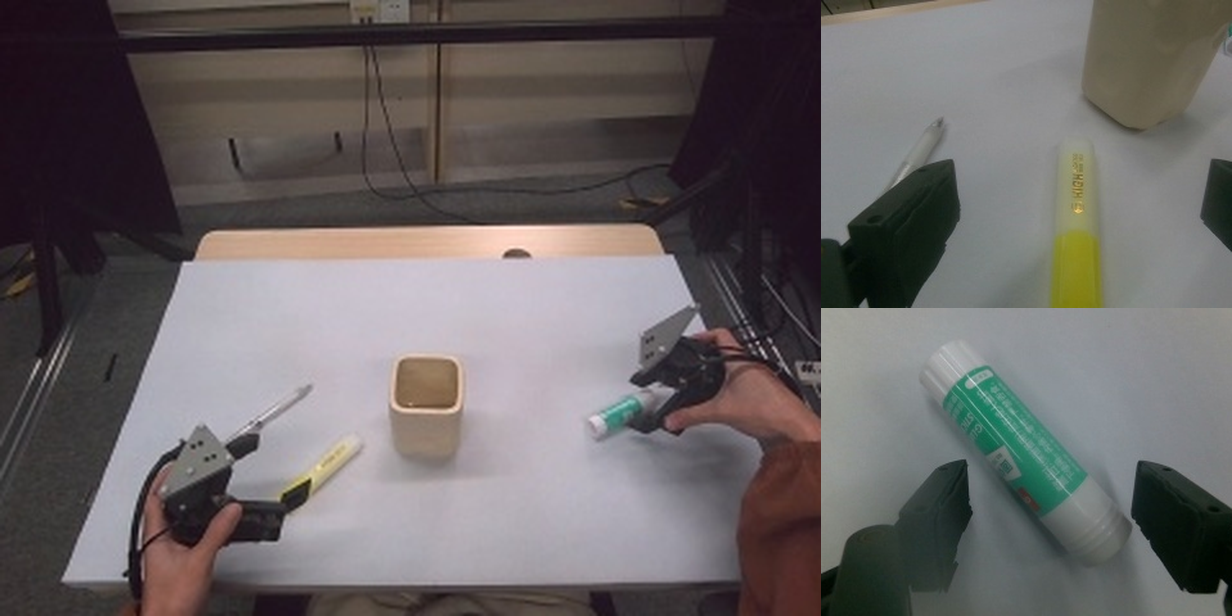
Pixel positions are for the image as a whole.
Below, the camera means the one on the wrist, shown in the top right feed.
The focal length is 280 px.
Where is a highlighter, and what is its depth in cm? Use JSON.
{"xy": [1076, 217], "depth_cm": 15.7}
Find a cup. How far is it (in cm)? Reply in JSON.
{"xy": [1152, 58], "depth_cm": 18.3}
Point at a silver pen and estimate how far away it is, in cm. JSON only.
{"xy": [916, 154], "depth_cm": 19.0}
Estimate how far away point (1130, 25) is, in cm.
18.3
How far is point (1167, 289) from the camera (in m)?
0.148
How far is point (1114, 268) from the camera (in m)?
0.153
